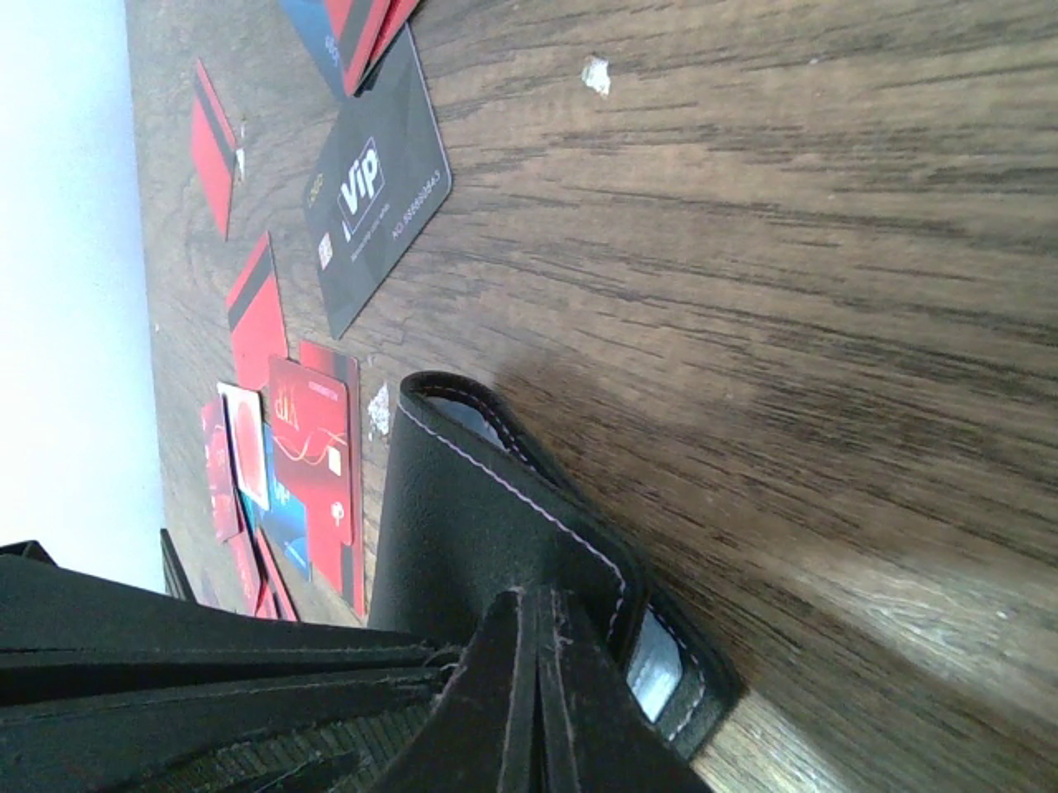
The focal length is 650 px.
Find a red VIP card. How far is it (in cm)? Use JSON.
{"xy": [255, 313], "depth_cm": 28.0}
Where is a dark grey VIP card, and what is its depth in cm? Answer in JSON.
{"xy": [381, 182], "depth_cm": 16.7}
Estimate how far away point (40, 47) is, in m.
0.524
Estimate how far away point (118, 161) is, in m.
0.573
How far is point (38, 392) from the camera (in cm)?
58.8
